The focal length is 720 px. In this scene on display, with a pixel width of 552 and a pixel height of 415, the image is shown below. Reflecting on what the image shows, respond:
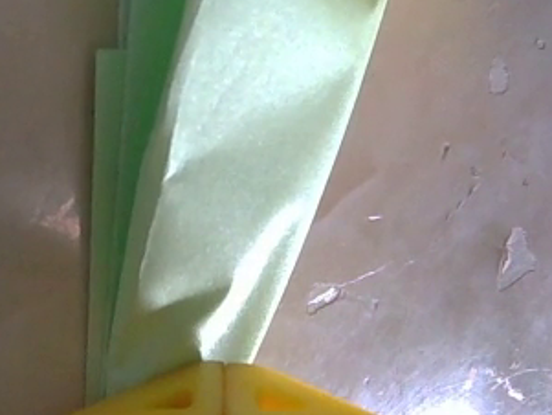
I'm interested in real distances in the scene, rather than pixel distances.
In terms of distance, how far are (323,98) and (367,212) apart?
0.026 meters

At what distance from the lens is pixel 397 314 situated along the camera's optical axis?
12.9 cm

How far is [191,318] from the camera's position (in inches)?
3.47

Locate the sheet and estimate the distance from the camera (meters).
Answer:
(248, 114), 0.086 meters

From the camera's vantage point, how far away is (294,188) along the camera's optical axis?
0.096 metres

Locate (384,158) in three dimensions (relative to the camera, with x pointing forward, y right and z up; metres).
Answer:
(0.115, 0.017, 0.008)

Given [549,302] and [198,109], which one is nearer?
[198,109]

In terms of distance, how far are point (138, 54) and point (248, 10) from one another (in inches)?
0.58

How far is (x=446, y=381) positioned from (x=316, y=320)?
0.159ft

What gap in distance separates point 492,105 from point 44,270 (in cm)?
9.2

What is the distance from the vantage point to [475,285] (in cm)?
14.8

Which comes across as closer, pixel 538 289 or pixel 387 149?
pixel 387 149

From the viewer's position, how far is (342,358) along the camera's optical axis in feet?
0.392

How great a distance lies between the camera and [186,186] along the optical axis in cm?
8.2

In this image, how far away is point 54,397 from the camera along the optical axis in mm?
80

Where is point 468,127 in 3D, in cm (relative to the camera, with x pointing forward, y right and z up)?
(13.1, 3.4, 1.4)

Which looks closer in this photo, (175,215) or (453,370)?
(175,215)

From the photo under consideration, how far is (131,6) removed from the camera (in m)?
0.073
